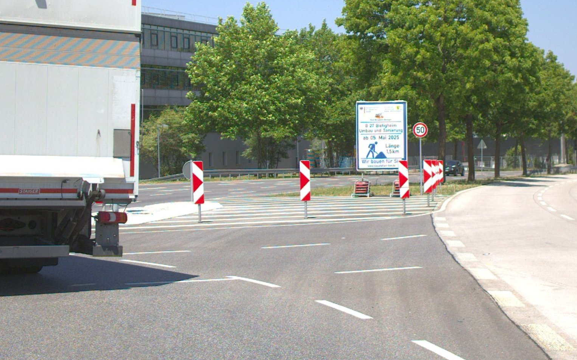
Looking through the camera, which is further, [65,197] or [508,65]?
[508,65]

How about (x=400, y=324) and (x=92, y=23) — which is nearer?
(x=400, y=324)

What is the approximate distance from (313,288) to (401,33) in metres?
56.2

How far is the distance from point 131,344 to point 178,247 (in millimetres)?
11219

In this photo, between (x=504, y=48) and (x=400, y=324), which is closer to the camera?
(x=400, y=324)

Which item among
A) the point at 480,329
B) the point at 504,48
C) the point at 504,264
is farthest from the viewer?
the point at 504,48

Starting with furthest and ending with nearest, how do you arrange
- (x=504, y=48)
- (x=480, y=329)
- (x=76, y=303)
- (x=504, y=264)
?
(x=504, y=48)
(x=504, y=264)
(x=76, y=303)
(x=480, y=329)

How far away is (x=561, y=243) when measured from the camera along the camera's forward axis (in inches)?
905

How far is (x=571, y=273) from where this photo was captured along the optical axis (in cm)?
1717

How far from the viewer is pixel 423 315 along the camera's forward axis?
12430 millimetres

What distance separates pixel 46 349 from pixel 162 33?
4.89 metres

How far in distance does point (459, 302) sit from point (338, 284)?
2168 millimetres

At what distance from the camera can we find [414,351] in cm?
1006

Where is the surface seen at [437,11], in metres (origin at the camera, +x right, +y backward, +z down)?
(7.95, -69.19, -8.92)

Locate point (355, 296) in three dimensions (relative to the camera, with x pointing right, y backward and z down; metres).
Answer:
(0.72, -14.04, 1.25)

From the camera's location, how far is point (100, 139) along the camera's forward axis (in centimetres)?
1362

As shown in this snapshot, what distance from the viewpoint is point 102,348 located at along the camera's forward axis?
1009cm

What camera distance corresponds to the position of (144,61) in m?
13.8

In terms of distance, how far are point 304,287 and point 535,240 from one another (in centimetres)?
1004

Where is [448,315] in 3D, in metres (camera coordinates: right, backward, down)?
(1.52, -12.31, 1.28)

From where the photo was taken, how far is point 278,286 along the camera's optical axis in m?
15.1

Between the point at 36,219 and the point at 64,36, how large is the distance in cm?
199

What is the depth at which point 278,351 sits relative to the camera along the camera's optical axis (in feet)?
32.8
